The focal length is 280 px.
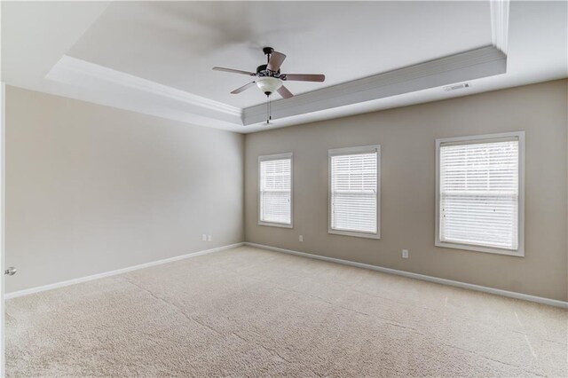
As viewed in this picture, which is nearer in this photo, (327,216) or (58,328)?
(58,328)

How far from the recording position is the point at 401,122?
4523 millimetres

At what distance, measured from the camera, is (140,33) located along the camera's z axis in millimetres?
2865

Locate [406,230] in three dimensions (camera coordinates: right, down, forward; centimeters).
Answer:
(197, 67, 449)

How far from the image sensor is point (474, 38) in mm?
3006

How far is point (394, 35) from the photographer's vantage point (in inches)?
117

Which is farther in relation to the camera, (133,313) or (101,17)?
(133,313)

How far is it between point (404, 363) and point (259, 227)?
180 inches

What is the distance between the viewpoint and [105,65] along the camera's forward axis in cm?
359

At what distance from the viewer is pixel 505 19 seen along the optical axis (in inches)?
95.0

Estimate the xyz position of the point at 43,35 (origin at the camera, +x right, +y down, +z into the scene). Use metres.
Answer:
(-2.10, -1.34, 2.42)

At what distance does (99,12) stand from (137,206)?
340cm

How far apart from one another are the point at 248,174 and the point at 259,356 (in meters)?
4.82

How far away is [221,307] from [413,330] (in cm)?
212

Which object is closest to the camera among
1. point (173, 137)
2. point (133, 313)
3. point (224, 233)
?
point (133, 313)

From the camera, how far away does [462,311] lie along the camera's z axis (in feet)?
10.5

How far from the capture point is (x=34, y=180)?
12.4 ft

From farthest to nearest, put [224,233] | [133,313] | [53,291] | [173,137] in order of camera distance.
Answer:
[224,233], [173,137], [53,291], [133,313]

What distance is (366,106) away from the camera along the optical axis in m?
4.47

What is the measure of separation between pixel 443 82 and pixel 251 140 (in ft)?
13.8

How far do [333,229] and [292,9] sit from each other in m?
3.79

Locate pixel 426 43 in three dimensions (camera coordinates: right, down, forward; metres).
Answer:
(1.61, -1.64, 3.14)

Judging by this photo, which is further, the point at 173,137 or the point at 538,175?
the point at 173,137
